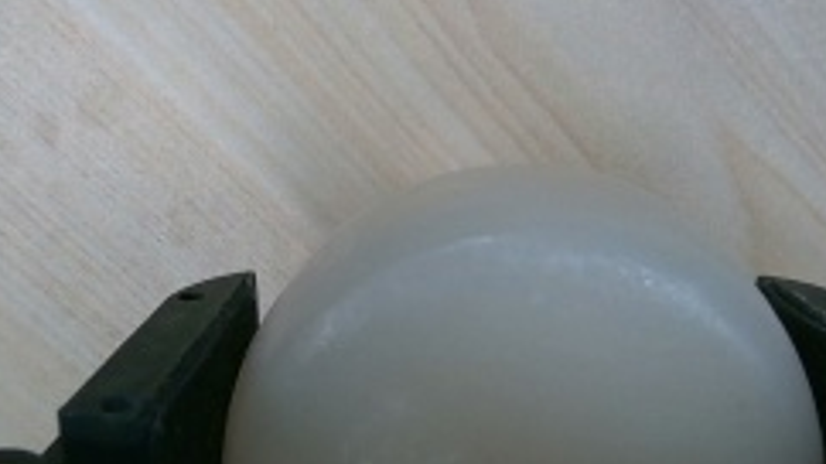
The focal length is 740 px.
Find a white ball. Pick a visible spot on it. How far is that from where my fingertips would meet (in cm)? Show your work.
Where the fingertips would meet: at (497, 319), depth ≈ 11.2 cm
White ball: at (523, 452), depth ≈ 7.2 cm
Forward = object depth − fingertip depth = 7.2 − 11.2 = -4.0 cm
Right of the fingertips ≈ -0.1 cm
Down from the fingertips ≈ 1.1 cm
Distance = √(forward² + right² + down²) = √((-4.0)² + (-0.1)² + 1.1²) = 4.1 cm
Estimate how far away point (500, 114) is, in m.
0.138
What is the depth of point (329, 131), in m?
0.138
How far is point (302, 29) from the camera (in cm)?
13.3
